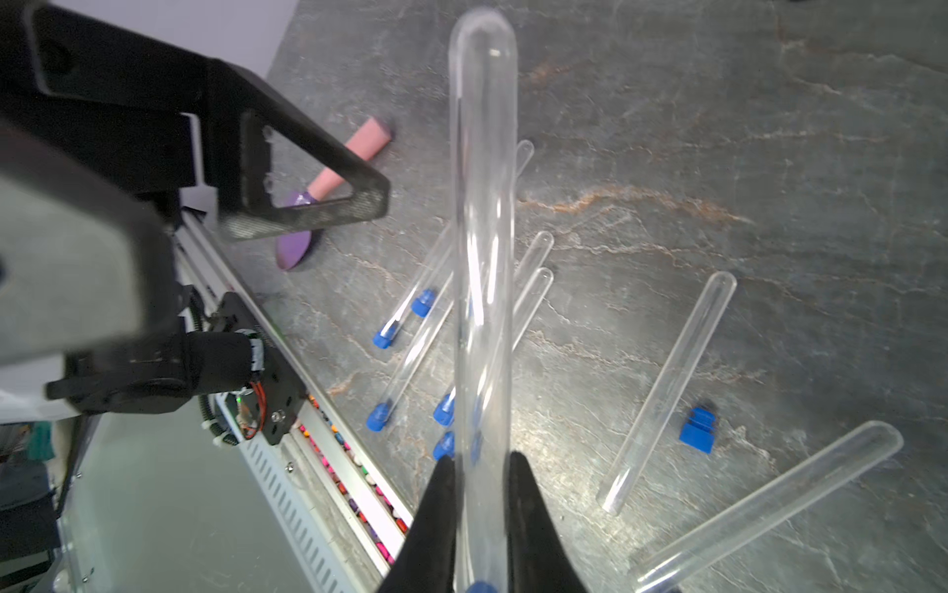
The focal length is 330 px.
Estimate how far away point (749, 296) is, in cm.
19.3
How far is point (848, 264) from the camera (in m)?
0.18
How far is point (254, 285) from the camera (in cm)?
42.0
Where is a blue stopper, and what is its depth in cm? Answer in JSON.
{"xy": [376, 418], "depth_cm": 28.7}
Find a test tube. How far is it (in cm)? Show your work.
Location: (650, 423)
Opposite edges: (604, 509), (729, 272)
Apparent span = sqrt((729 - 604)^2 + (509 - 272)^2) = 268 px
Actual span: about 15.7 cm
Distance = focal length * actual span / apparent span = 330 * 15.7 / 268 = 19.3 cm
